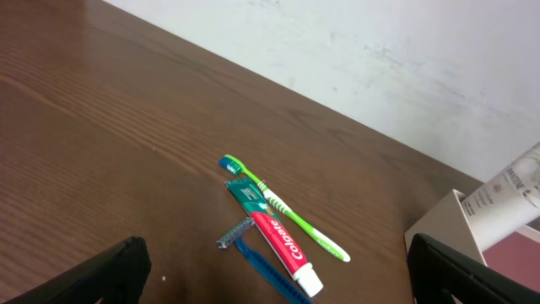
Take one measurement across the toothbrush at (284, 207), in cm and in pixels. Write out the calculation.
Real size ≈ 18.4 cm
Endpoints: (222, 157), (350, 259)
Apparent size = √((350 - 222)² + (259 - 157)²) = 164 px
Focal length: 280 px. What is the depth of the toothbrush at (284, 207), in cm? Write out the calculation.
Depth = focal length × real size / apparent size = 280 × 18.4 / 164 = 31.4 cm
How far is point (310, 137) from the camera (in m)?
0.473
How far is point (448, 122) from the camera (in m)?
0.557
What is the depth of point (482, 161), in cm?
58.7
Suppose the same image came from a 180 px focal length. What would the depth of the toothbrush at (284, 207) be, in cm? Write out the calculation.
Depth = focal length × real size / apparent size = 180 × 18.4 / 164 = 20.2 cm
